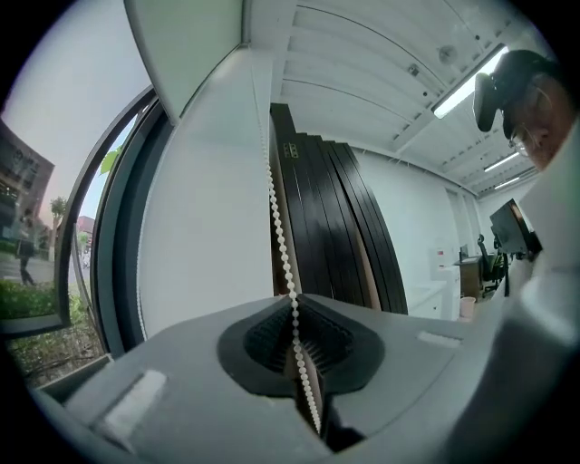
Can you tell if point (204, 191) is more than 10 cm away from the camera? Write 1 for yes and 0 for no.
1
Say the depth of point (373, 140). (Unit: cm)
165.8
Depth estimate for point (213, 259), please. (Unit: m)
0.189
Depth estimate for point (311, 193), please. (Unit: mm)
297
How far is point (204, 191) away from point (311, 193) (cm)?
21.5
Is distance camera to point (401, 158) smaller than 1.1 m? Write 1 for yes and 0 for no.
0
